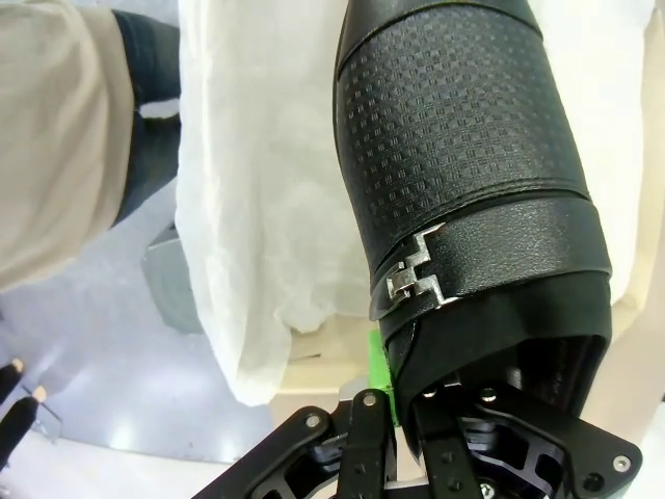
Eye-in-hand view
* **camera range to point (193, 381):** 149.7 centimetres
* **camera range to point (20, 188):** 24.8 centimetres
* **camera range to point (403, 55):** 11.1 centimetres
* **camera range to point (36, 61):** 22.4 centimetres
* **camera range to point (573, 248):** 9.0 centimetres
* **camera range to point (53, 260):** 35.2 centimetres
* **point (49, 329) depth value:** 146.1 centimetres
